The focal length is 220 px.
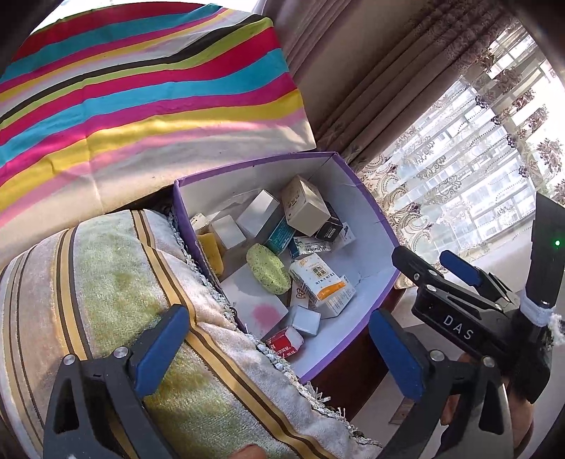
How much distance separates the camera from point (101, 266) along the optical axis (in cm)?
9.2

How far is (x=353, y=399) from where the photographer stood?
0.775 metres

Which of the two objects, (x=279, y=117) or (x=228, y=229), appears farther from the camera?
(x=279, y=117)

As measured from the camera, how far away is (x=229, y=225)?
0.293 m

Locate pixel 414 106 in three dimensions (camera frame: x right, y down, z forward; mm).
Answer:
(536, -546, 610)

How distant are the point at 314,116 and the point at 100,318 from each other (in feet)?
3.554

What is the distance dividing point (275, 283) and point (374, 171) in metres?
0.995

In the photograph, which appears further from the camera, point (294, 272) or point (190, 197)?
point (294, 272)

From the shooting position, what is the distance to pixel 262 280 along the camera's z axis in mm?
286

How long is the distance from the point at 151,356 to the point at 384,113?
0.975 m

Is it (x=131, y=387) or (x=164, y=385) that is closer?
(x=131, y=387)

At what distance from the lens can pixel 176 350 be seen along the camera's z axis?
80 mm

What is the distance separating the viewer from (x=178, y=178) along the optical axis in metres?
0.208

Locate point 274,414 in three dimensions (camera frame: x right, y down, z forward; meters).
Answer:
(-0.002, 0.080, 0.079)

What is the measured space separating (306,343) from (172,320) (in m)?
0.243

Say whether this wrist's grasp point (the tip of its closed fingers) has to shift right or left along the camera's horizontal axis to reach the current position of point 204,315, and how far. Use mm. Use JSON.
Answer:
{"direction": "left", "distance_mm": 41}

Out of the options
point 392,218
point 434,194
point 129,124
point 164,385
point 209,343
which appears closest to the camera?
point 164,385

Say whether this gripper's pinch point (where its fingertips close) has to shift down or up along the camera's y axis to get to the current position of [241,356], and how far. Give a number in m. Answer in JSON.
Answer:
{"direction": "down", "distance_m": 0.022}

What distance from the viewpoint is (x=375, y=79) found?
0.654 meters

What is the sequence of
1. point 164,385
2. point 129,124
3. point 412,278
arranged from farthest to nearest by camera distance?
1. point 129,124
2. point 412,278
3. point 164,385

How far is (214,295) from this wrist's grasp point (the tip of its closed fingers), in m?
0.047

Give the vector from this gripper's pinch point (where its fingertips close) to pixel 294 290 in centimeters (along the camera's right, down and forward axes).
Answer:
(2.5, 3.6, 19.7)

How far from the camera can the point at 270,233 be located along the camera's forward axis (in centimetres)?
35.2

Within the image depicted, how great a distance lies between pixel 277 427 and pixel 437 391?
2.77 inches

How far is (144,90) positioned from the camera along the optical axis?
236 millimetres

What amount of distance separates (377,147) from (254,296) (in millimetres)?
883

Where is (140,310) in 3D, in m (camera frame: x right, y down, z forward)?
(-0.065, 0.032, 0.085)
